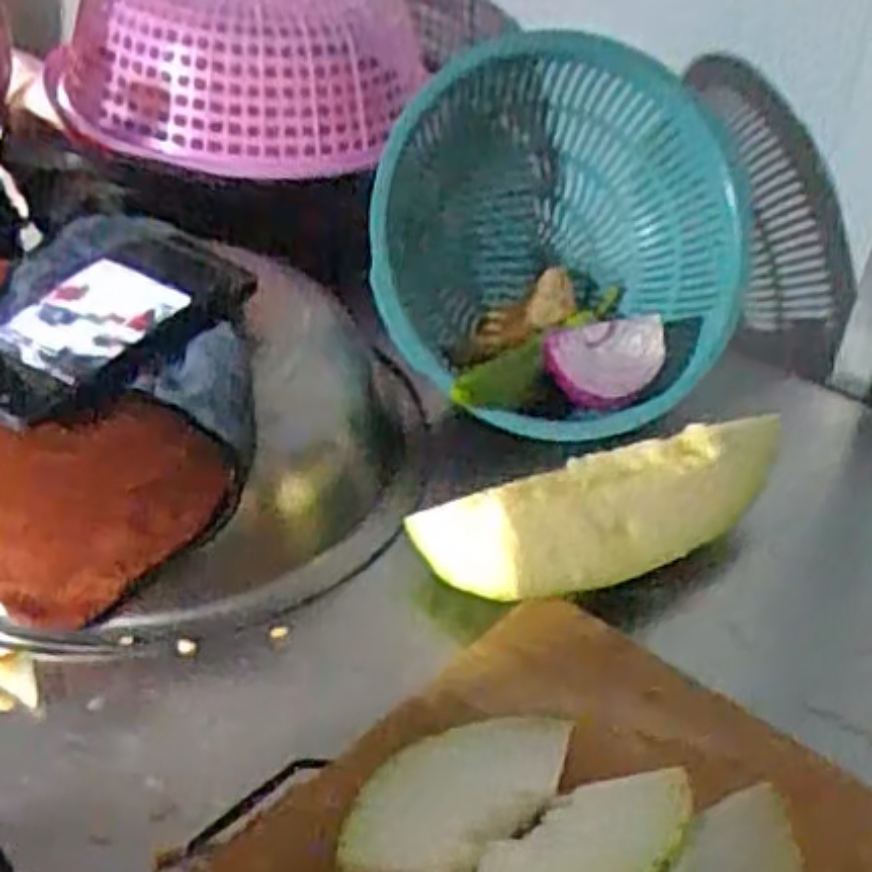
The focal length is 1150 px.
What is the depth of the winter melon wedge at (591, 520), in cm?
70.7
